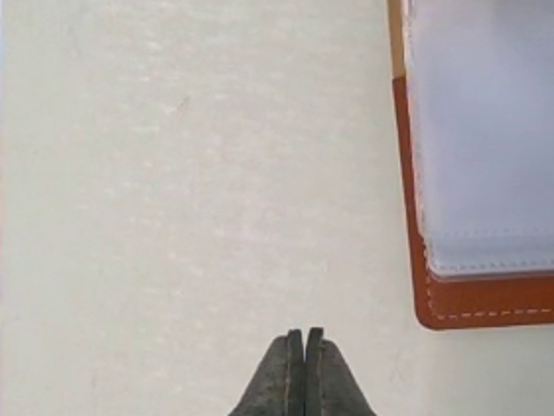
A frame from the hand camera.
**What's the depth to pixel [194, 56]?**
20.2 cm.

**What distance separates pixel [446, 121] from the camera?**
17.9 cm.

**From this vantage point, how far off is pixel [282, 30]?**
19.6 cm.

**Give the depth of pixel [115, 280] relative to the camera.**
21.6 cm.

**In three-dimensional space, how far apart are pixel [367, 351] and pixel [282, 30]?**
7.8 cm.

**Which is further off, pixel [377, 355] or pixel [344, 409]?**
Pixel [377, 355].

